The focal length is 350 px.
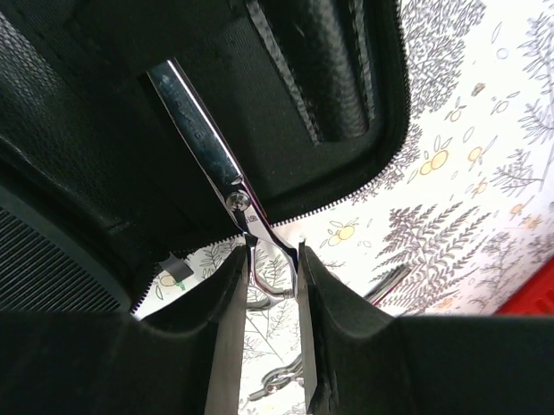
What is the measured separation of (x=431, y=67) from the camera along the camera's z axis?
13.9 cm

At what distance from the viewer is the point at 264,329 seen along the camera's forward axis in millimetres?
225

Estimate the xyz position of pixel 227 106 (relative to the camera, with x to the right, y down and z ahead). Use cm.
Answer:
(-1.5, -3.1, 10.7)

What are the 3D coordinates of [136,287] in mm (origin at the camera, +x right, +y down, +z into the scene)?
(-56, 32, 138)

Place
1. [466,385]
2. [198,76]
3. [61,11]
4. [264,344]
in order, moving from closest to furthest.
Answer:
[466,385], [61,11], [198,76], [264,344]

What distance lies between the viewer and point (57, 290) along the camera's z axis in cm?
12.4

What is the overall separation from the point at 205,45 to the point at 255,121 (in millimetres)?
28

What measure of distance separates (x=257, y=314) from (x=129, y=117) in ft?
0.480

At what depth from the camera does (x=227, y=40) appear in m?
0.094

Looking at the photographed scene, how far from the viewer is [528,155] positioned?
0.204 meters

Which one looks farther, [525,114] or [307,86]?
[525,114]

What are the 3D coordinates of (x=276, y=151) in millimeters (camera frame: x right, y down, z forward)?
(0, -20, 124)

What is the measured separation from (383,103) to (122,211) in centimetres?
9.9

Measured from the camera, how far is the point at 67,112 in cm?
9.3

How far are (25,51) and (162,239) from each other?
0.074 m

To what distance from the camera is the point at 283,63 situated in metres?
0.103

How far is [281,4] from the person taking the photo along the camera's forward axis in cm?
9.0

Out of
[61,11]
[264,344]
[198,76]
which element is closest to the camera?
[61,11]

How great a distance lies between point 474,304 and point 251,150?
1.041 feet

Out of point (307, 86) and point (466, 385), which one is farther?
point (307, 86)

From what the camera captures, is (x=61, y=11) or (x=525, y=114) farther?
(x=525, y=114)

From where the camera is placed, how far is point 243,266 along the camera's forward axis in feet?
0.397
